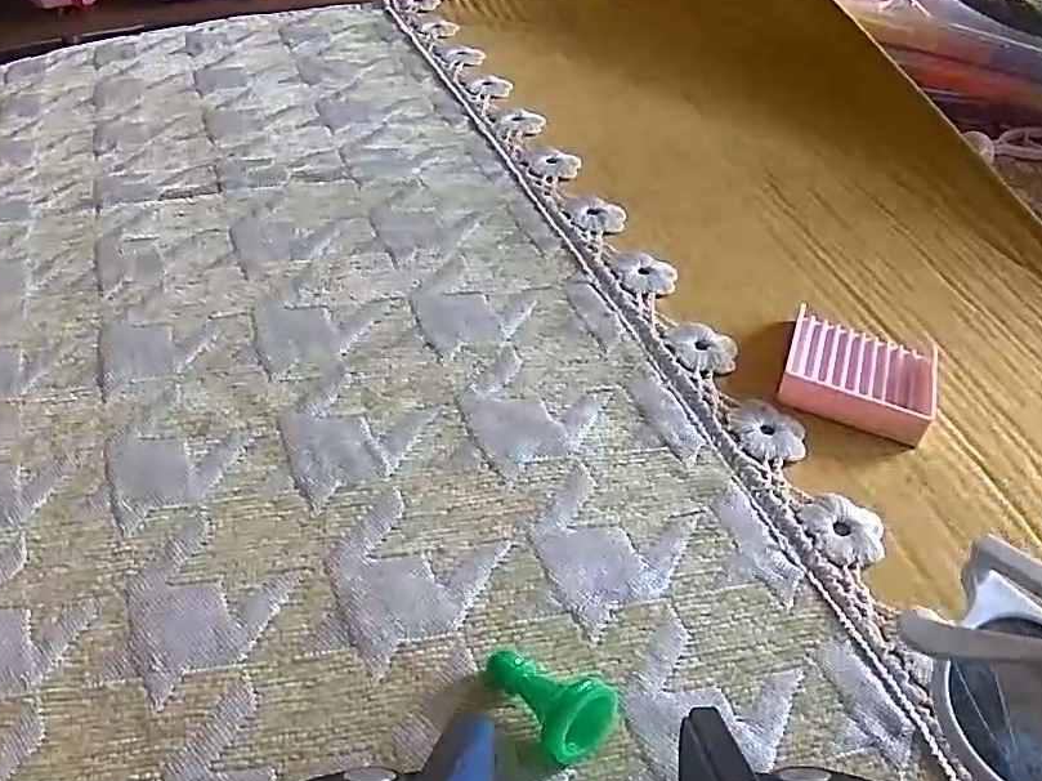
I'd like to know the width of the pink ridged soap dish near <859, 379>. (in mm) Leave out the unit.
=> 43
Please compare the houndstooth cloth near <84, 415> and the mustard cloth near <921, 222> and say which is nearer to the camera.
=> houndstooth cloth
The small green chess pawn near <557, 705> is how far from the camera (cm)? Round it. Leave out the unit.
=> 18
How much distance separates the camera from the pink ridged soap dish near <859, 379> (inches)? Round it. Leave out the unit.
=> 10
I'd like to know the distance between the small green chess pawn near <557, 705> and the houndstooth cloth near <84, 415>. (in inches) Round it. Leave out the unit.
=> 6
